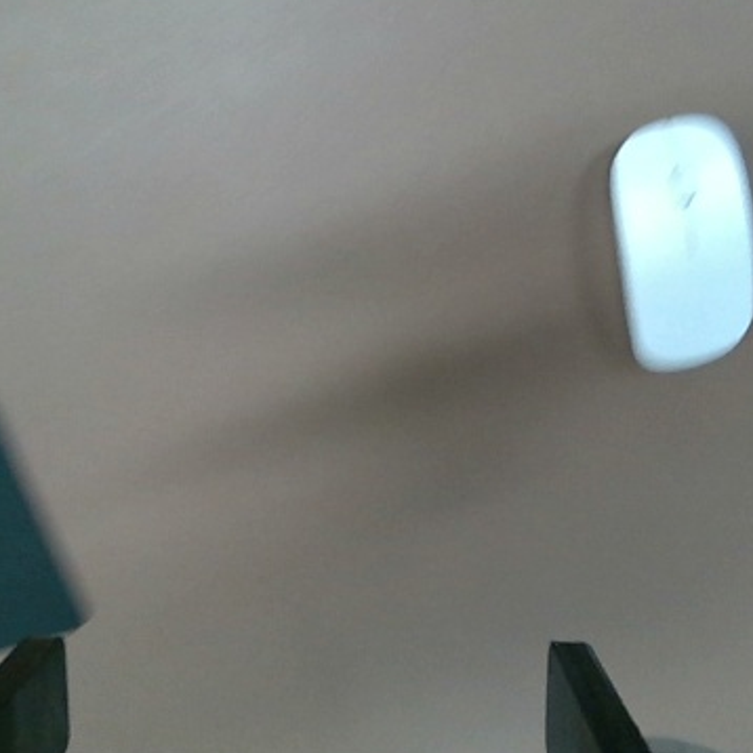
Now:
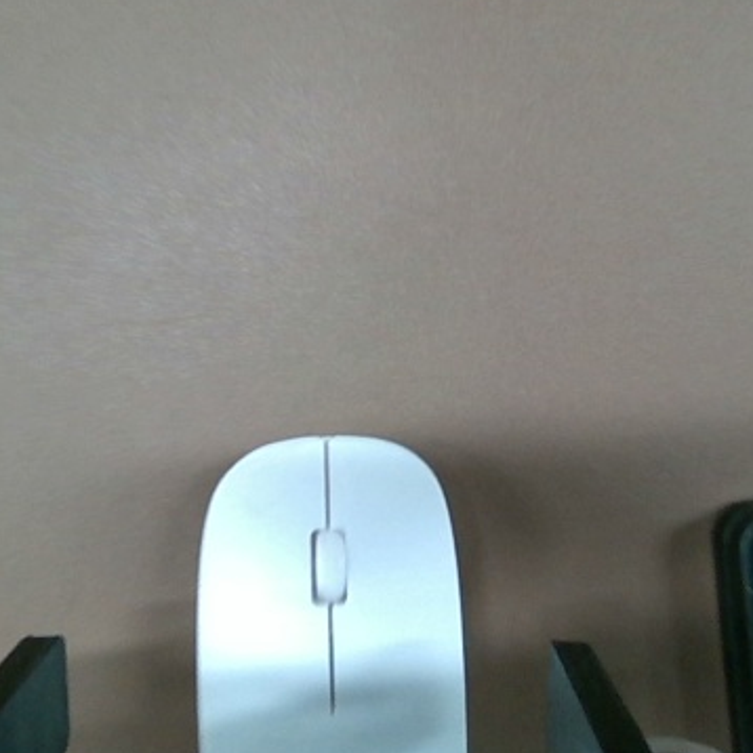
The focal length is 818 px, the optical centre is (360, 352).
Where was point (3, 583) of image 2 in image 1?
[498, 245]
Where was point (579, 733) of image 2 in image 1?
on the gripper
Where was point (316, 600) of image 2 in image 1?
[680, 210]
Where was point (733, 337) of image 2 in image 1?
out of view
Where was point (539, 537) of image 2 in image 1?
out of view
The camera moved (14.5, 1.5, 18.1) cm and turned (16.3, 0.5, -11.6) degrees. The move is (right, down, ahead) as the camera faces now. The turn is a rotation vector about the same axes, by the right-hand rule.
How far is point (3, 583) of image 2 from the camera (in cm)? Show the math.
In image 1: (498, 245)
Lens distortion: small
Corrected for the turn = (498, 245) rotated by (-16.3, -0.5, 11.6) degrees = (487, 507)
Shift in x = 487 - 3 = 484 px
Pixels from centre = 487 - 360 = 127 px
Depth = (focal length * move right - pixels from centre * move ahead) / shift = (818 * 14.5 - 127 * 18.1) / 484 = (11861 - 2298.7) / 484 = 9562.3 / 484 = 19.8 cm
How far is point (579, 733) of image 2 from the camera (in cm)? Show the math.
In image 1: it moves with the camera, so can't triangulate
Depth ≈ 12.5 cm
